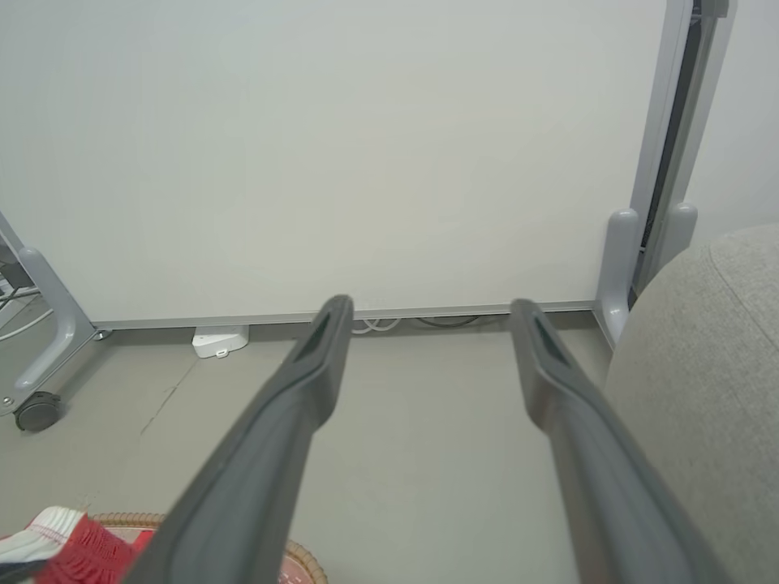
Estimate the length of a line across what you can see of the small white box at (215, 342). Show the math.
Physical size ≈ 9.7 cm
Opposite edges: (192, 343), (247, 341)
Apparent size = sqrt((247 - 192)^2 + (343 - 341)^2) = 55 px
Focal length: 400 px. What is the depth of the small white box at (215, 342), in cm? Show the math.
Distance from the camera = focal length * physical size / apparent size = 400 * 9.7 / 55 = 70.5 cm
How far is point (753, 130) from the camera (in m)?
0.490
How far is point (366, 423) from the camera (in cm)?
59.2
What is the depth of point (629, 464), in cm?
6.3
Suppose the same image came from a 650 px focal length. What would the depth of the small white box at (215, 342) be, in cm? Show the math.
Distance from the camera = focal length * physical size / apparent size = 650 * 9.7 / 55 = 114.6 cm
